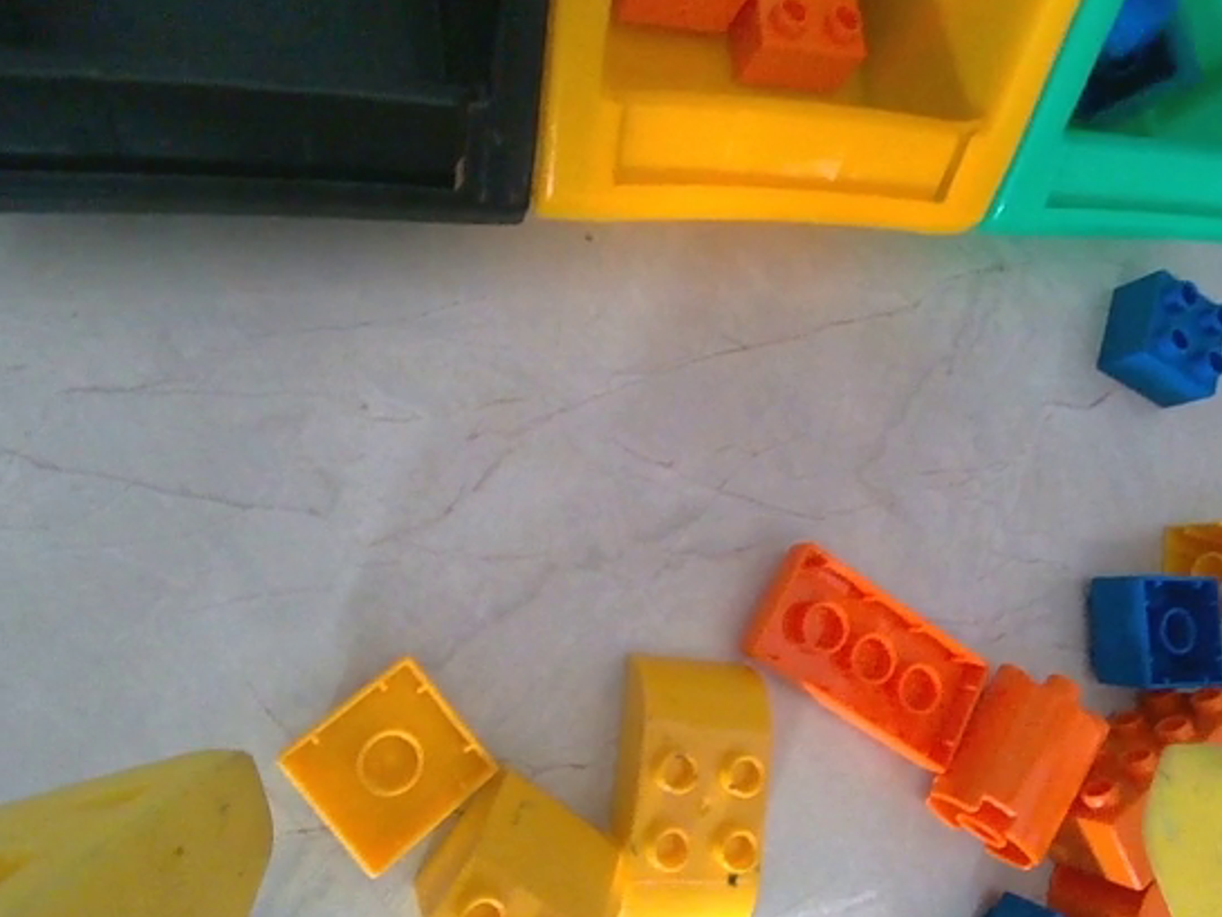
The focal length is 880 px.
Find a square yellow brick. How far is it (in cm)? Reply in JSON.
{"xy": [393, 761], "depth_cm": 18.0}
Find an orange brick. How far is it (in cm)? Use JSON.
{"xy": [1007, 790], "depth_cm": 21.5}
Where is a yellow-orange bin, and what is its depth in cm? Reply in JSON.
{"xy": [653, 135], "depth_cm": 18.9}
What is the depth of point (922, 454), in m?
0.26
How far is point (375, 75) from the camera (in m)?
0.21
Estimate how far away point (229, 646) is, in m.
0.18
